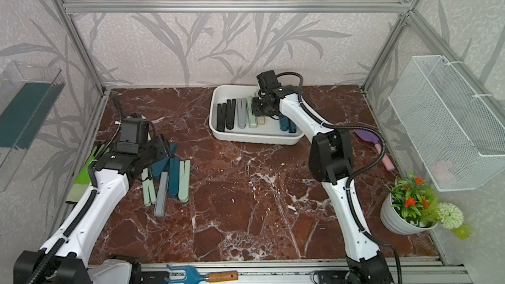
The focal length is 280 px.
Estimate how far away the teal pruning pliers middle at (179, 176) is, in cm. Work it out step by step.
Endpoints: (178, 195), (180, 158)
Real size ≈ 12.8 cm
Apparent size = √((180 - 178)² + (195 - 158)²) = 37 px
Distance = focal length · real size / apparent size = 280 · 12.8 / 37 = 96.9 cm
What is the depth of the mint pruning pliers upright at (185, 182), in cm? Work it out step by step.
Endpoints: (185, 161), (185, 202)
Real size ≈ 13.8 cm
Apparent size = 202 - 161 = 41 px
Distance = focal length · real size / apparent size = 280 · 13.8 / 41 = 94.2 cm
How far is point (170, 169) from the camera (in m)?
0.957
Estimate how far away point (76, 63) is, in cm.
108.7
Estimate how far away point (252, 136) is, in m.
0.999
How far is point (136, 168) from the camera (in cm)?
58.6
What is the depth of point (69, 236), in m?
0.435
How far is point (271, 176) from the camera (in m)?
0.965
